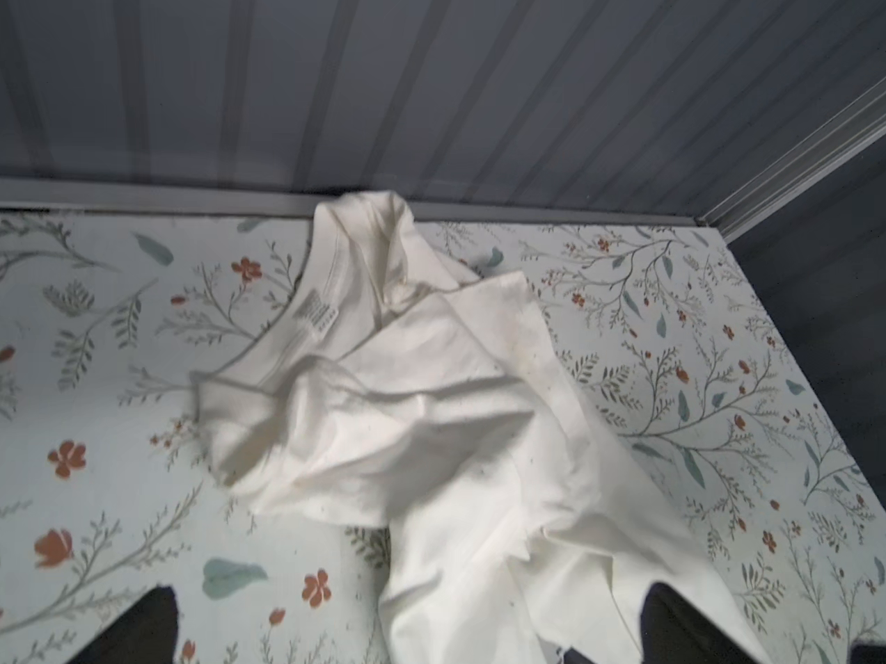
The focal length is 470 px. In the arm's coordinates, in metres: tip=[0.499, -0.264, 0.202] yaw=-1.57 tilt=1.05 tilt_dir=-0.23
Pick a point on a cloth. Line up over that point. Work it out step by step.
Cloth: at (404, 412)
Going straight down, the gripper lands at: (268, 638)
Offset right in the image: about 0.070 m
Offset up in the image: about 0.123 m
Image right, in the arm's axes = (cos(yaw), sin(yaw)) = (cos(-1.57), sin(-1.57)) = (0.001, -1.000)
Image up, in the arm's axes = (-sin(yaw), cos(yaw)) = (1.000, 0.001)
Move = offset right * image right + offset up * image up = 0.070 * (0.001, -1.000) + 0.123 * (1.000, 0.001) = (0.123, -0.070) m
Goal = tip + move = (0.499, -0.264) + (0.123, -0.070) = (0.622, -0.334) m
Length of the move = sqrt(0.123^2 + (-0.070)^2) = 0.142 m
Already lined up (within 0.02 m)? 0.142 >= 0.02, so no
